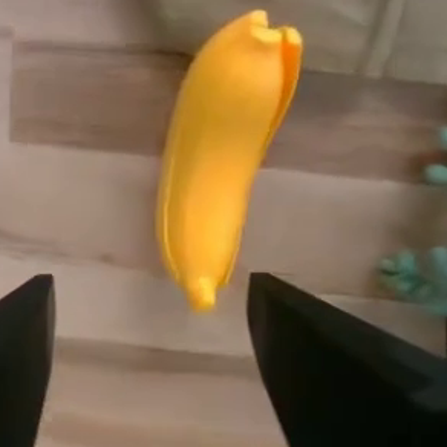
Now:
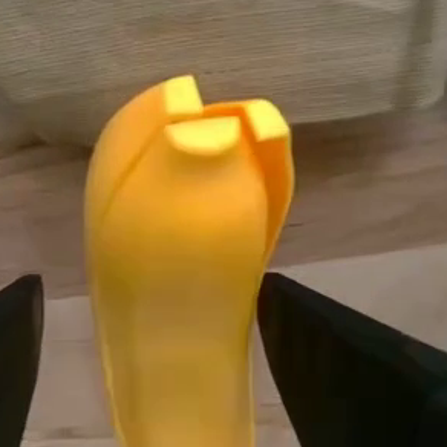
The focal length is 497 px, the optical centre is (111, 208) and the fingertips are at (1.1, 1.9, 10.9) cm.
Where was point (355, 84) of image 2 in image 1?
[337, 54]
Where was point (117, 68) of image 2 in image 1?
[222, 13]
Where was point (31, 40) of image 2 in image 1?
out of view
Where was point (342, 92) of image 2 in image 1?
[329, 56]
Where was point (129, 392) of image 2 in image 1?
[180, 189]
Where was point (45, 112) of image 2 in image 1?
[176, 29]
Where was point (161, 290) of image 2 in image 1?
[221, 120]
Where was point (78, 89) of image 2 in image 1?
[198, 20]
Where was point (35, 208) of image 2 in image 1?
[144, 92]
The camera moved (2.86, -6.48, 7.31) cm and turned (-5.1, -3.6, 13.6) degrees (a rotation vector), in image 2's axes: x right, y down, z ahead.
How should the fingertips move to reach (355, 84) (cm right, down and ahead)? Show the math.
Match in image 1: (337, 54)
Lens distortion: small
Without the rotation = (337, 54) rotated by (5.1, 3.6, -13.6) degrees = (334, -58)
Parallax in y = -58 - 84 = -142 px
Pixels from centre = -58 - 208 = -266 px
Depth = (focal length × move down - pixels from centre × move ahead) / parallax = (497 × (-6.48) - (-266) × 7.31) / (-142) = (-3220.56 - (-1944.46)) / (-142) = -1276.1 / (-142) = 9.0 cm
Right of the camera = (x - centre x) × depth / focal length = (355 - 111) × 9.0 / 497 = 4.4 cm
Down from the camera = (y - centre y) × depth / focal length = (84 - 208) × 9.0 / 497 = -2.2 cm
Offset = (right, down, depth) - fingertips = (4.4, -2.2, 9.0) - (1.1, 1.9, 10.9) = (3.3, -4.1, -1.9) cm
Is that point where the fingertips would close? no
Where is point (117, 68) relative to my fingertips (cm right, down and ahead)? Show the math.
Match in image 1: (222, 13)
Lens distortion: small
Without the rotation = (222, 13) rotated by (5.1, 3.6, -13.6) degrees = (203, -69)
Parallax in y = -69 - 68 = -137 px
Pixels from centre = -69 - 208 = -277 px
Depth = (focal length × move down - pixels from centre × move ahead) / parallax = (497 × (-6.48) - (-277) × 7.31) / (-137) = (-3220.56 - (-2024.87)) / (-137) = -1195.69 / (-137) = 8.7 cm
Right of the camera = (x - centre x) × depth / focal length = (117 - 111) × 8.7 / 497 = 0.1 cm
Down from the camera = (y - centre y) × depth / focal length = (68 - 208) × 8.7 / 497 = -2.5 cm
Offset = (right, down, depth) - fingertips = (0.1, -2.5, 8.7) - (1.1, 1.9, 10.9) = (-1.0, -4.4, -2.2) cm
Is that point where the fingertips would close? no
